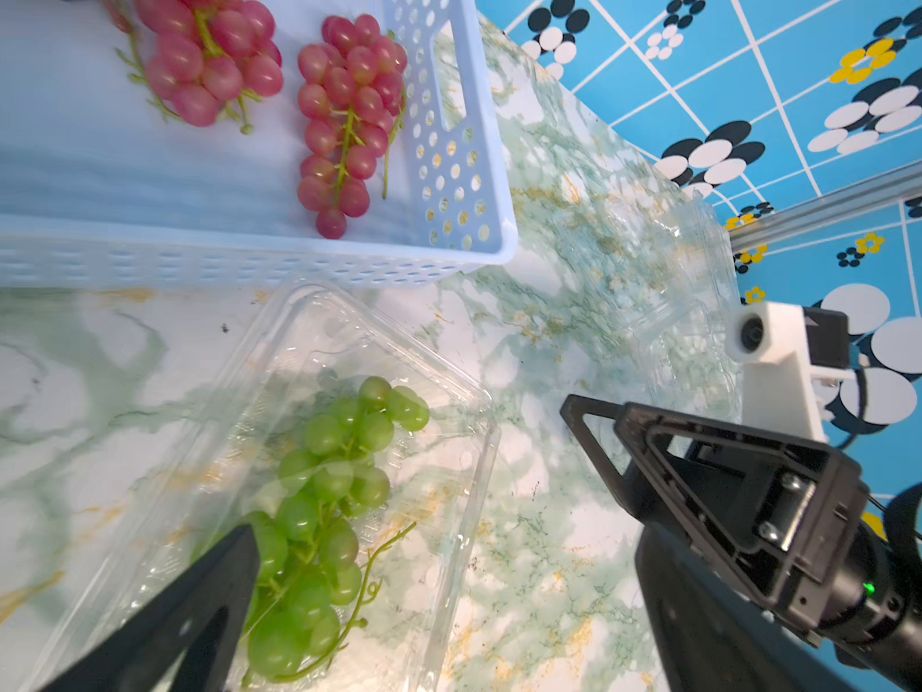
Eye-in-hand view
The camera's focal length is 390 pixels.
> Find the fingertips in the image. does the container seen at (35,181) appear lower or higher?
Higher.
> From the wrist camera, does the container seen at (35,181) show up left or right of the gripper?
Left.
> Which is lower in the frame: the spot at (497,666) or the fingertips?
The spot at (497,666).
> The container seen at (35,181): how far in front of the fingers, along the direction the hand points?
11.3 centimetres.
